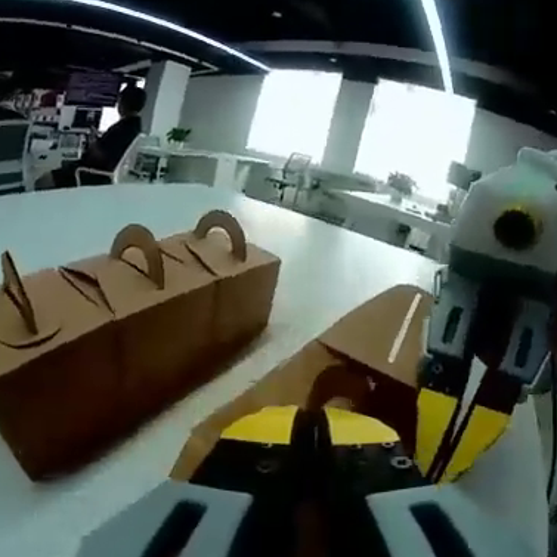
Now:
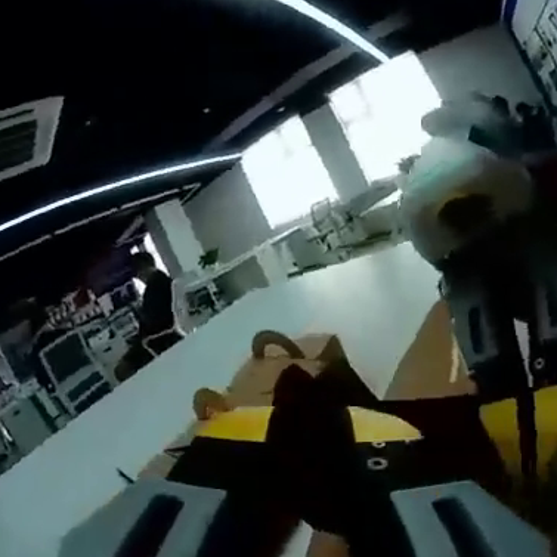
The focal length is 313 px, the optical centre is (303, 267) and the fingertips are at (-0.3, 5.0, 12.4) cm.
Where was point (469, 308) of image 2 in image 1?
[454, 304]
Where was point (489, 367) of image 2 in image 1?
[447, 362]
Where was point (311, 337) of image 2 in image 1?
[256, 248]
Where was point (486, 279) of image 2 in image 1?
[481, 294]
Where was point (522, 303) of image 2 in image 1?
[491, 337]
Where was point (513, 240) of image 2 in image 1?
[515, 285]
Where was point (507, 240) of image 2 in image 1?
[511, 282]
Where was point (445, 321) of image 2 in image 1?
[398, 307]
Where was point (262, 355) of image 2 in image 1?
[203, 235]
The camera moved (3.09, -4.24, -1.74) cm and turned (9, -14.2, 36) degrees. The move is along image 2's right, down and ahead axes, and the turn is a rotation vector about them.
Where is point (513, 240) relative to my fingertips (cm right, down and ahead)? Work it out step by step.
Match in image 1: (515, 285)
Lens distortion: noticeable, but triangulation still works here
Without the rotation = (515, 285) rotated by (-9, 14.2, -36) degrees = (621, 157)
Disparity in x = 621 − 513 = 108 px
Pixels from centre = 621 − 303 = 318 px
Depth = (focal length × move right − pixels from centre × move ahead) / disparity = (313 × 3.09 − 318 × (-1.74)) / 108 = (967.17 − (-553.32)) / 108 = 1520.49 / 108 = 14.1 cm
Right of the camera ≈ 11.4 cm
Down from the camera ≈ -1.5 cm
Offset = (right, down, depth) − fingertips = (11.4, -1.5, 14.1) − (-0.3, 5.0, 12.4) = (11.7, -6.5, 1.7) cm
If I closed now, would that point be between the fingertips? no
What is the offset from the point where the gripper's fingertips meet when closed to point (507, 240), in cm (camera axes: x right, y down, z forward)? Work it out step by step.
Match in image 1: (511, 282)
Lens distortion: noticeable, but triangulation still works here
Without the rotation = (511, 282) rotated by (-9, 14.2, -36) degrees = (614, 158)
Disparity in x = 614 − 507 = 107 px
Pixels from centre = 614 − 303 = 311 px
Depth = (focal length × move right − pixels from centre × move ahead) / disparity = (313 × 3.09 − 311 × (-1.74)) / 107 = (967.17 − (-541.14)) / 107 = 1508.31 / 107 = 14.1 cm
Right of the camera ≈ 10.9 cm
Down from the camera ≈ -1.5 cm
Offset = (right, down, depth) − fingertips = (10.9, -1.5, 14.1) − (-0.3, 5.0, 12.4) = (11.2, -6.5, 1.7) cm
If I closed now, would that point be between the fingertips? no
